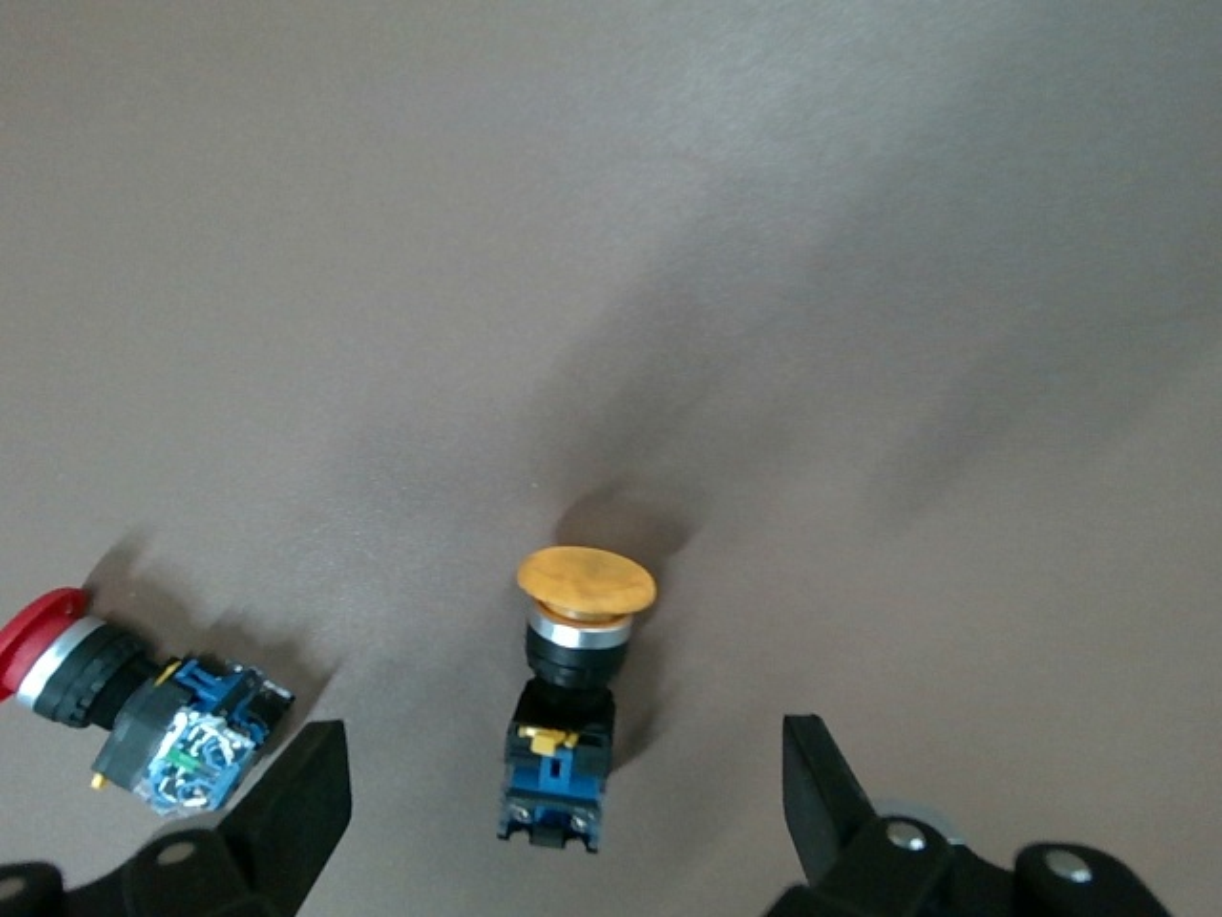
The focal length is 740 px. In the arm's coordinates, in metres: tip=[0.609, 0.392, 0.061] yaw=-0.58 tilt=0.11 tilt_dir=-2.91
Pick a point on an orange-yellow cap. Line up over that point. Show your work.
Orange-yellow cap: at (587, 579)
Spot straight below the gripper: (584, 658)
Error right in the image ~ 0.000 m
Error up in the image ~ 0.020 m
Image right, in the arm's axes = (cos(yaw), sin(yaw)) = (cos(-0.58), sin(-0.58)) = (0.836, -0.548)
Image up, in the arm's axes = (-sin(yaw), cos(yaw)) = (0.548, 0.836)
Move = error right * image right + error up * image up = 0.000 * (0.836, -0.548) + 0.020 * (0.548, 0.836) = (0.011, 0.017) m
Target = tip + move = (0.609, 0.392) + (0.011, 0.017) = (0.620, 0.409) m
Length of the move = sqrt(0.011**2 + 0.017**2) = 0.02025 m
Lined up before the move (within 0.02 m)? 0.02025 >= 0.02, so no
